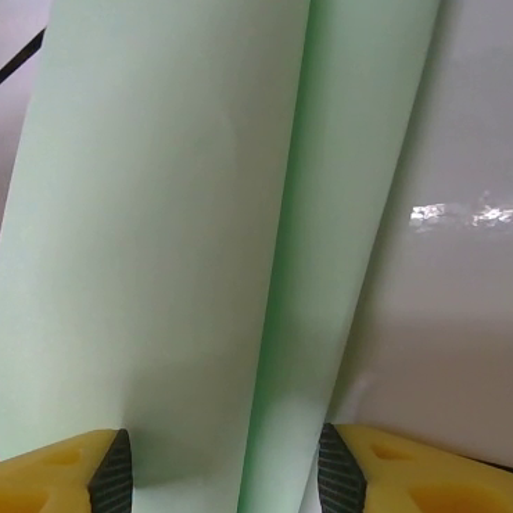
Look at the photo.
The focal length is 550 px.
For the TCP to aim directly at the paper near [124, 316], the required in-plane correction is 19 mm left and 17 mm up.
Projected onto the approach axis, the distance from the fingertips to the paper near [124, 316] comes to 16 mm.
